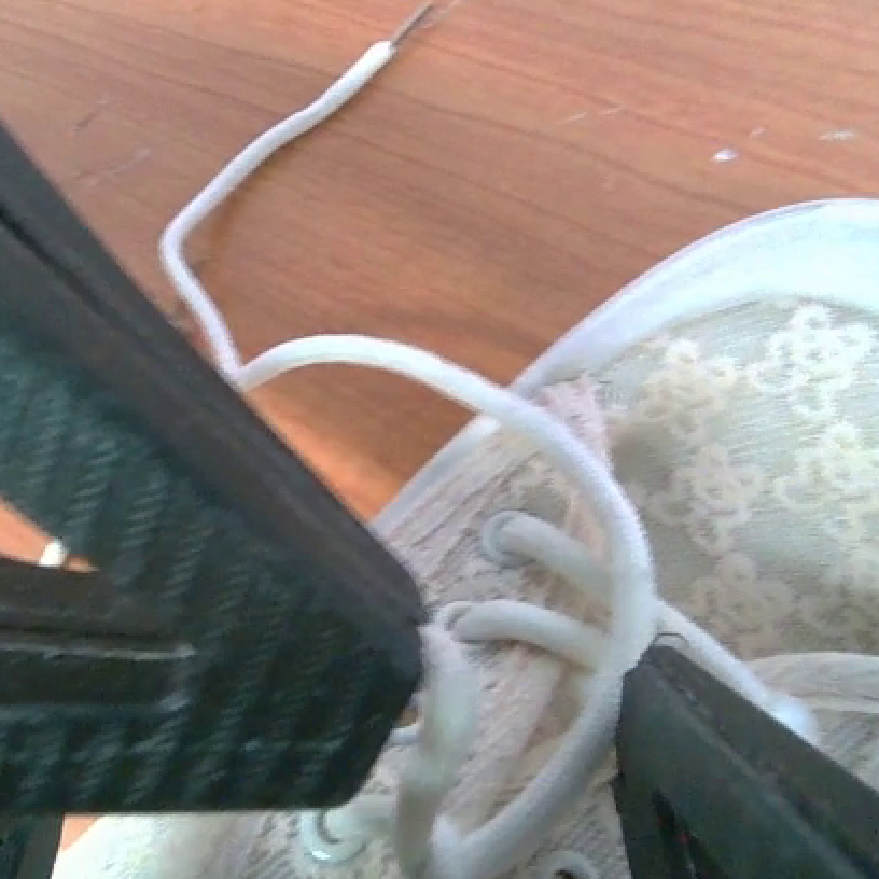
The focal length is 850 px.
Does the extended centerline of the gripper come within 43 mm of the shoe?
no

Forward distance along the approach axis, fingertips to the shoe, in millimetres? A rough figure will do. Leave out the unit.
39

